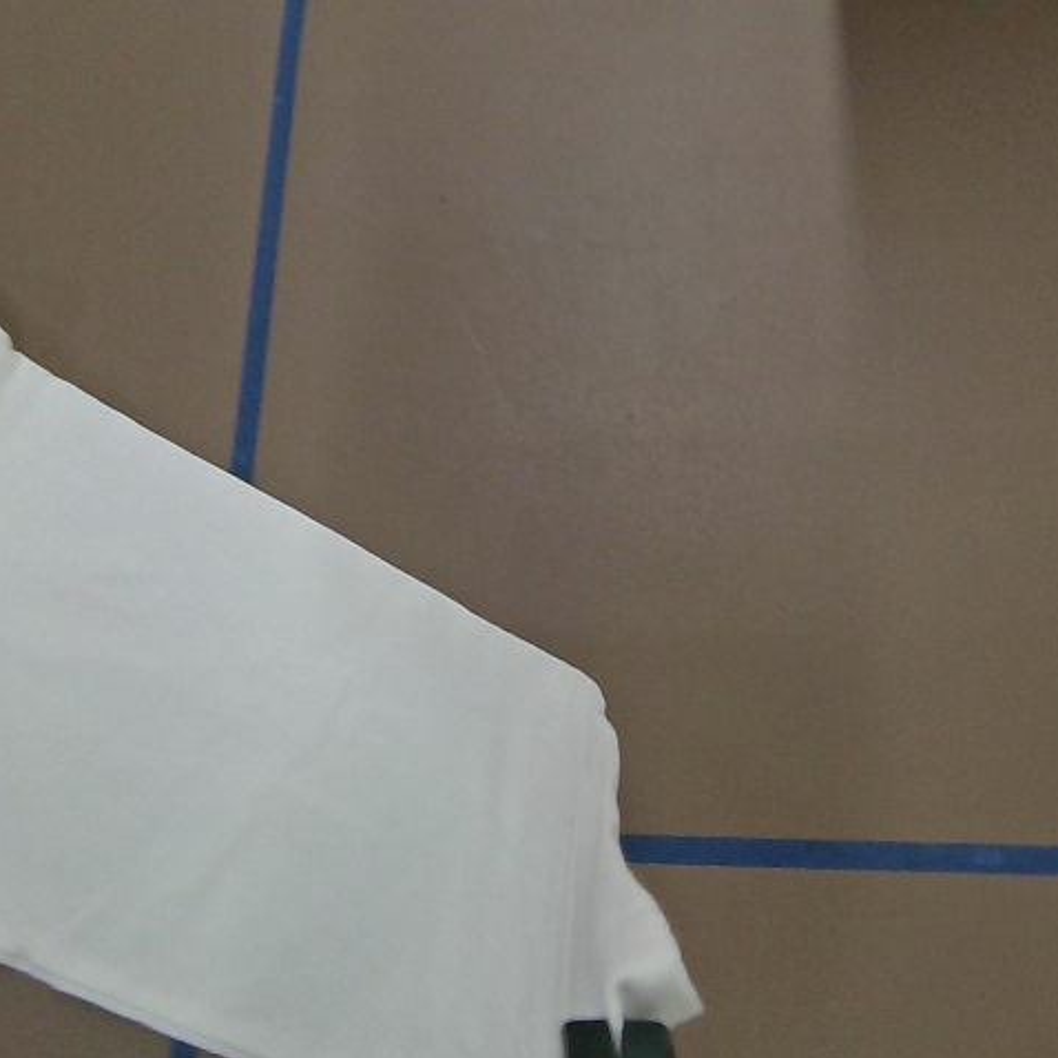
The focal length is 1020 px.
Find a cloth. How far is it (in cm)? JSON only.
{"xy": [162, 753], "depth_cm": 40.0}
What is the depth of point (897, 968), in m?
0.361
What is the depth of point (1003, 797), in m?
0.373
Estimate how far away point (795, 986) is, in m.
0.361
